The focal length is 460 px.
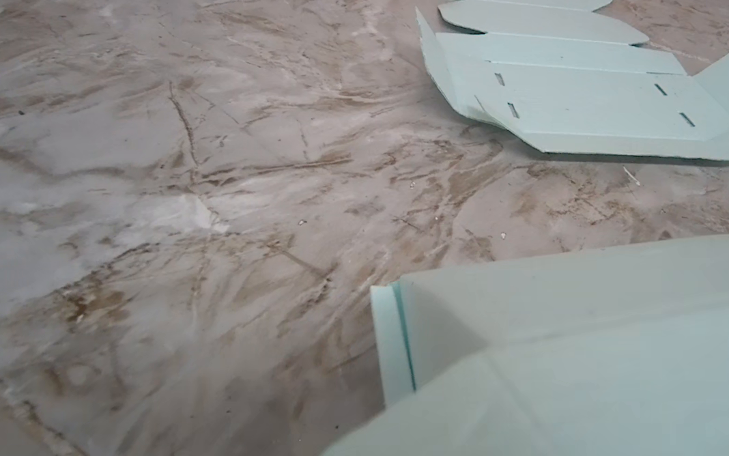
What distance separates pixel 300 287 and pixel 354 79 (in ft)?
0.589

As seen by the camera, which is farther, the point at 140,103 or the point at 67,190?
the point at 140,103

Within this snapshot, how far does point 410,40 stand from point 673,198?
0.808 feet

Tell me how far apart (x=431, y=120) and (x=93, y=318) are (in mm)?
204

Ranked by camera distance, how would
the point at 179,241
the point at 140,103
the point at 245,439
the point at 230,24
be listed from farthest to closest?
the point at 230,24, the point at 140,103, the point at 179,241, the point at 245,439

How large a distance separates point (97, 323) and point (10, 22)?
284 mm

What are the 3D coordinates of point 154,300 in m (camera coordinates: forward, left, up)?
(0.212, 0.082, -0.026)

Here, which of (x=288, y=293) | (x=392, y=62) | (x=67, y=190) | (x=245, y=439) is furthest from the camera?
(x=392, y=62)

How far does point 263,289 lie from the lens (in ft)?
0.702

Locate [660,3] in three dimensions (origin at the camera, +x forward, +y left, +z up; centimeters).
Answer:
(50.7, -37.5, 26.7)

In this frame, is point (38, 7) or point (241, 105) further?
point (38, 7)

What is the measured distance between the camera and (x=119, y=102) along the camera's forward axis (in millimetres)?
312

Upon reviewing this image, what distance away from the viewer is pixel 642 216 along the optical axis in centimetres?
24.3

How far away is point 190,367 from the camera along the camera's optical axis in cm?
19.1

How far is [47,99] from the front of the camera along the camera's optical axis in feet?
1.021

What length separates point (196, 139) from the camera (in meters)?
0.288

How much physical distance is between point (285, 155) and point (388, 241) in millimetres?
86

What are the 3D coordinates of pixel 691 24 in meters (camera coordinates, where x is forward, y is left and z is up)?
(0.464, -0.384, 0.224)

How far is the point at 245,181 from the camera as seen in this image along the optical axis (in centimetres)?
26.3

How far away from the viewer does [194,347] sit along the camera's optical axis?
197mm

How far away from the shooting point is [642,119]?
1.025 feet

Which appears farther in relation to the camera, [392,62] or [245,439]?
[392,62]

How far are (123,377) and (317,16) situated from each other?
1.052 ft
